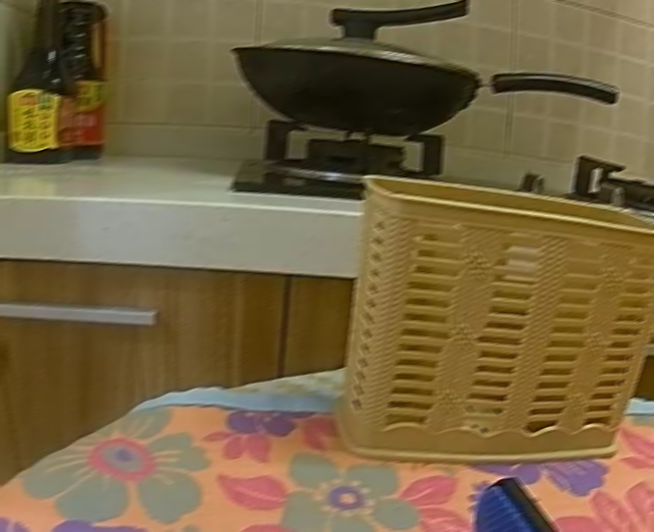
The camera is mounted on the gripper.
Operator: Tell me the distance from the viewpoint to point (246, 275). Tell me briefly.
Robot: About 48.6 cm from the camera.
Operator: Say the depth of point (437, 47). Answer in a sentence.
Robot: It's about 104.3 cm away.
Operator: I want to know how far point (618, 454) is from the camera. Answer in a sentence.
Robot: It's roughly 36.8 cm from the lens.
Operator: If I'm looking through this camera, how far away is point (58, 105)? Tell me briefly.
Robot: Estimated at 75.1 cm.
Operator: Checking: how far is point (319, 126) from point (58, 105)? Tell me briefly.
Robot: Around 34.2 cm, point to point.
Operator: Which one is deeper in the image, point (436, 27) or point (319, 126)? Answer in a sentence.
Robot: The more distant is point (436, 27).
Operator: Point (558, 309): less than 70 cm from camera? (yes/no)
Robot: Yes.
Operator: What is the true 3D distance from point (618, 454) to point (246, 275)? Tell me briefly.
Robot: Estimated: 30.6 cm.
